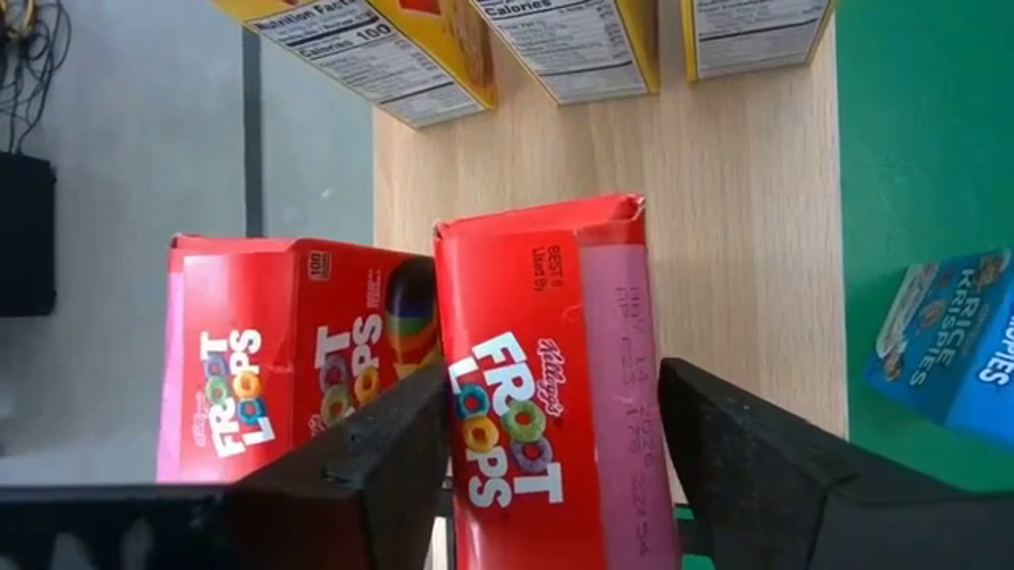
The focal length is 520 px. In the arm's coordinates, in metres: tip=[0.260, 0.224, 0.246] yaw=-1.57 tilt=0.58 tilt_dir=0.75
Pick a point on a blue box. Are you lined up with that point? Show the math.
Blue box: pixel (941, 363)
Where the gripper would land: (558, 379)
Error right in the image ~ 0.109 m
Error up in the image ~ -0.005 m, ignoring height (the point only appears above the landing spot because of the viewpoint)
Image right, in the arm's axes = (cos(yaw), sin(yaw)) = (cos(-1.57), sin(-1.57)) = (0.001, -1.000)
Image up, in the arm's axes = (-sin(yaw), cos(yaw)) = (1.000, 0.001)
Move = error right * image right + error up * image up = 0.109 * (0.001, -1.000) + (-0.005) * (1.000, 0.001) = (-0.005, -0.109) m
Goal = tip + move = (0.260, 0.224) + (-0.005, -0.109) = (0.255, 0.115) m
Length of the move = sqrt((-0.005)**2 + (-0.109)**2) = 0.109 m
Lined up (within 0.02 m)? 0.109 >= 0.02, so no
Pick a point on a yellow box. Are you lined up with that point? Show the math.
Yellow box: pixel (582, 41)
Where the gripper would land: (558, 379)
Error right in the image ~ -0.006 m, ignoring height (the point only appears right of the landing spot because of the viewpoint)
Error up in the image ~ 0.098 m
Image right, in the arm's axes = (cos(yaw), sin(yaw)) = (cos(-1.57), sin(-1.57)) = (0.001, -1.000)
Image up, in the arm's axes = (-sin(yaw), cos(yaw)) = (1.000, 0.001)
Move = error right * image right + error up * image up = -0.006 * (0.001, -1.000) + 0.098 * (1.000, 0.001) = (0.098, 0.006) m
Goal = tip + move = (0.260, 0.224) + (0.098, 0.006) = (0.358, 0.230) m
Length of the move = sqrt(0.098**2 + 0.006**2) = 0.098 m
Lined up (within 0.02 m)? 0.098 >= 0.02, so no
